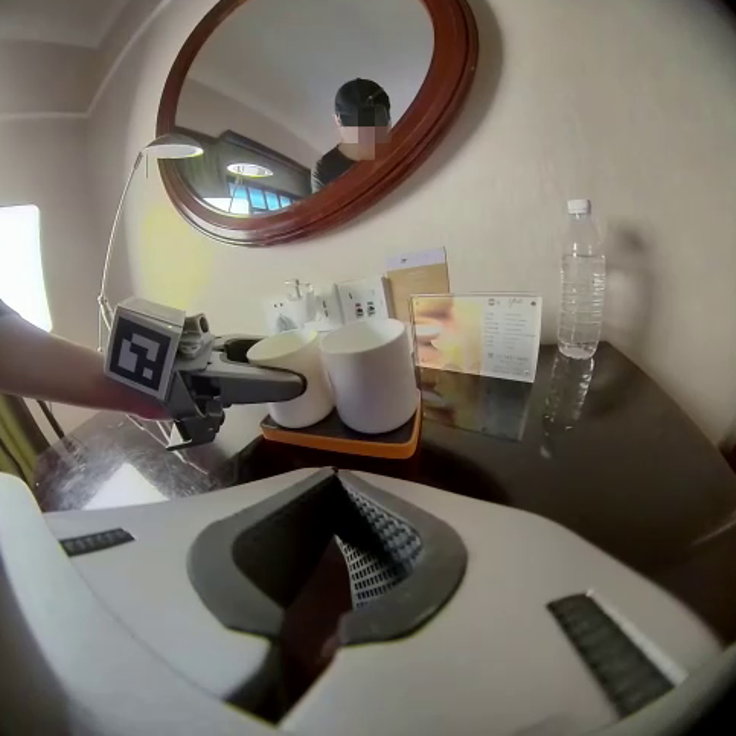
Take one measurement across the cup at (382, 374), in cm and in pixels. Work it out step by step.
Physical size: about 7.2 cm
Endpoints: (333, 385), (413, 368)
Size in the image = sqrt((413 - 333)^2 + (385 - 368)^2) = 82 px
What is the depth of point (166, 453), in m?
0.270
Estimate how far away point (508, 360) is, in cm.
25.3
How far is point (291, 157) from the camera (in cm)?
34.3
